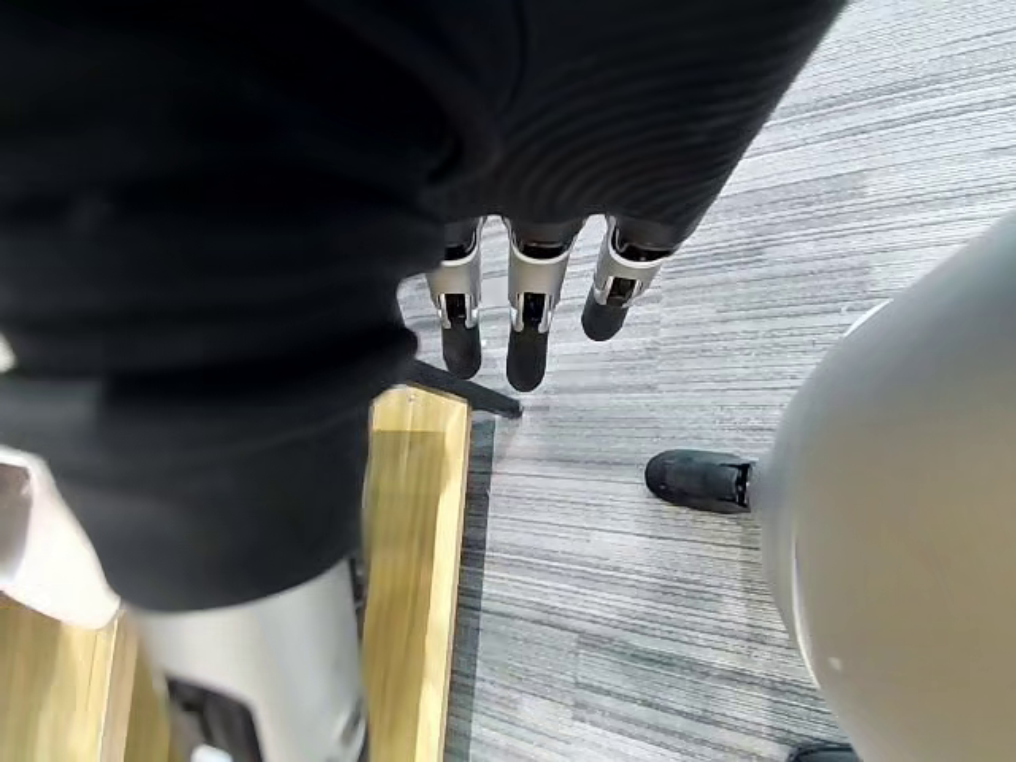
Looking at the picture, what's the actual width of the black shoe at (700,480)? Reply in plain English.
My estimate is 62 mm.
